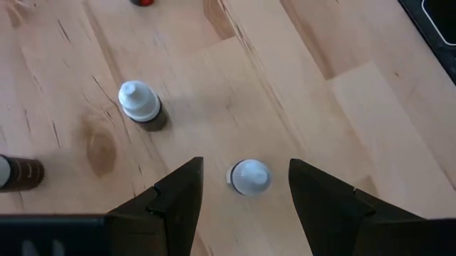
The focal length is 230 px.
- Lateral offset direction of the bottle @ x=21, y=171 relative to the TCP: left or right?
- Left.
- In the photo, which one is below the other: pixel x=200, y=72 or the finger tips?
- The finger tips.
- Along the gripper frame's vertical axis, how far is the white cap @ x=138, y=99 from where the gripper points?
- Up 3.3 centimetres.
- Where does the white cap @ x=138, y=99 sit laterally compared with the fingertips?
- Left 5.1 centimetres.
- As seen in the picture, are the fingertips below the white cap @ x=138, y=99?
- Yes.
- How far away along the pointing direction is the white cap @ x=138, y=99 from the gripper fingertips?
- ~0.6 centimetres.
